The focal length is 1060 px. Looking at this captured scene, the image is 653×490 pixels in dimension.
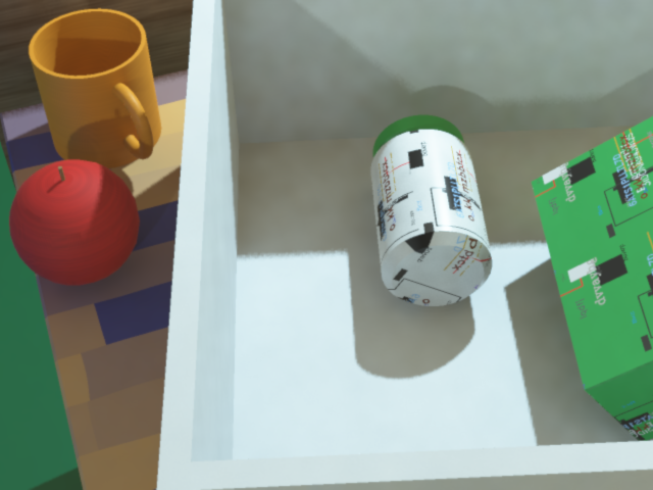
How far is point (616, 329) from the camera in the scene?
22.44 inches

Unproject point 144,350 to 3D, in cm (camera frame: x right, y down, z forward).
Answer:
(-11.3, 6.6, 65.8)

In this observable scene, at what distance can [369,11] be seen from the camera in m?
0.706

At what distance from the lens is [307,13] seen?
705mm

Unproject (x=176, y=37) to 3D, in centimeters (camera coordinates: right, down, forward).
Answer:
(-13.0, -17.9, 91.1)

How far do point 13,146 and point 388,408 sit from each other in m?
0.363

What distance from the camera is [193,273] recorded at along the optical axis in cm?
47.3

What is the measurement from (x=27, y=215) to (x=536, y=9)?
1.176ft

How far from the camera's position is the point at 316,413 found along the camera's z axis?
62.0cm

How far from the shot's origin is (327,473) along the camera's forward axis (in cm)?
40.2

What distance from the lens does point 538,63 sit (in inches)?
29.29

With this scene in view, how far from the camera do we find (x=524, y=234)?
0.716m

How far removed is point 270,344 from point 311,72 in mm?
202

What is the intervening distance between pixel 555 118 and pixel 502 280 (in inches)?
6.23

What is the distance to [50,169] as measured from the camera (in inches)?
26.18

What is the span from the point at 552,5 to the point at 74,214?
342mm

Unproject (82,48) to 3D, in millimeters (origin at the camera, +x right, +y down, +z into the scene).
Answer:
(-182, -146, 787)

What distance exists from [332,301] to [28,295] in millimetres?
939
